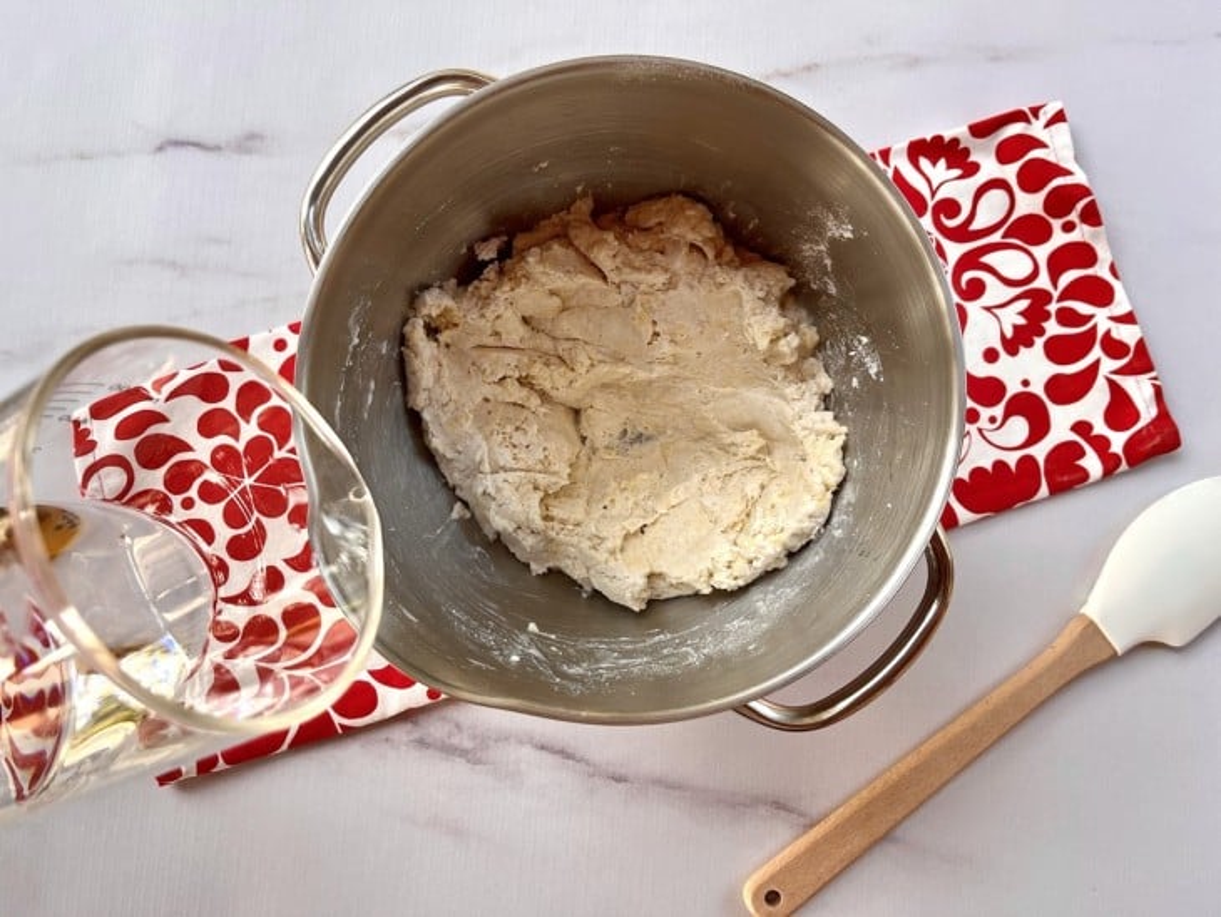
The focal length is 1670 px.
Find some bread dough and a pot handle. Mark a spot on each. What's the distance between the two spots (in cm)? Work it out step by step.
Bread dough: at (629, 404), depth ≈ 63.7 cm
Pot handle: at (880, 665), depth ≈ 59.8 cm
Difference in the image plane ≈ 13.0 cm
Depth difference = 63.7 − 59.8 = 3.9 cm
Straight-line distance = √(difference in the image plane² + depth difference²) = √(13.0² + 3.9²) = 13.6 cm
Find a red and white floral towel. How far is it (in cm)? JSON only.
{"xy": [1011, 338], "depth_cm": 67.2}
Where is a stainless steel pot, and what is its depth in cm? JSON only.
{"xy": [770, 213], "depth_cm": 62.8}
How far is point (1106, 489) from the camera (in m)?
0.675
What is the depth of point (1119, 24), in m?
0.695
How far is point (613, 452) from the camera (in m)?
0.636
